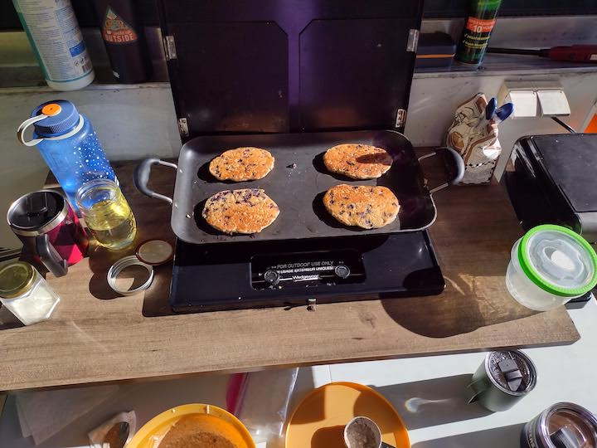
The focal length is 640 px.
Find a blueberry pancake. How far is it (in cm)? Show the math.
Position in the image: (240, 211)
Endpoints: (201, 213), (279, 210)
Size in the image = sqrt((279 - 201)^2 + (213 - 210)^2) = 78 px
Actual size: about 12.1 cm
Distance = focal length * actual size / size in the image = 640 * 12.1 / 78 = 99.3 cm
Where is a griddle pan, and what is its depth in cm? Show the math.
Position in the image: (291, 185)
Endpoints: (139, 187), (463, 170)
Size in the image = sqrt((463 - 139)^2 + (187 - 170)^2) = 324 px
Actual size: about 53.6 cm
Distance = focal length * actual size / size in the image = 640 * 53.6 / 324 = 105.9 cm
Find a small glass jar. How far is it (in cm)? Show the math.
Position in the image: (107, 213)
Endpoints: (89, 182), (126, 246)
Size in the image = sqrt((126 - 89)^2 + (246 - 182)^2) = 74 px
Actual size: about 11.8 cm
Distance = focal length * actual size / size in the image = 640 * 11.8 / 74 = 102.1 cm
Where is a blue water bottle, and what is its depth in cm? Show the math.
Position in the image: (67, 146)
Endpoints: (39, 105), (91, 179)
Size in the image = sqrt((91 - 39)^2 + (179 - 105)^2) = 90 px
Actual size: about 14.2 cm
Distance = focal length * actual size / size in the image = 640 * 14.2 / 90 = 101.0 cm
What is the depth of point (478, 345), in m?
0.933
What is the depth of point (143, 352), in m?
0.920
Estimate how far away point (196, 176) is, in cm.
107.7
